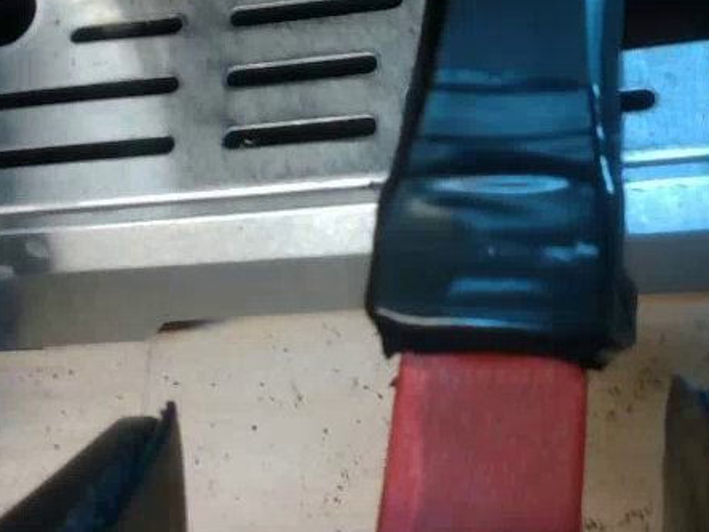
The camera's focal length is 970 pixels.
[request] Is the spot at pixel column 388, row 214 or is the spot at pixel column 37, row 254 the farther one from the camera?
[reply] The spot at pixel column 37, row 254
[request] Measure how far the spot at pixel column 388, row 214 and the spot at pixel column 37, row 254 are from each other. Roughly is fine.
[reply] 16 centimeters
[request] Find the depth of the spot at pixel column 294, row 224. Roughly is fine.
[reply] 22 centimeters
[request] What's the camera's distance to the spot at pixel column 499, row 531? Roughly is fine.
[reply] 9 centimeters
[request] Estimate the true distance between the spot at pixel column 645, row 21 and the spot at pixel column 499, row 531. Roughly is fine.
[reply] 15 centimeters
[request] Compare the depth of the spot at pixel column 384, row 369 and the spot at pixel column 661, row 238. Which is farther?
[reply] The spot at pixel column 384, row 369
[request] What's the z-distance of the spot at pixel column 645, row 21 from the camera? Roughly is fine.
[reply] 21 centimeters
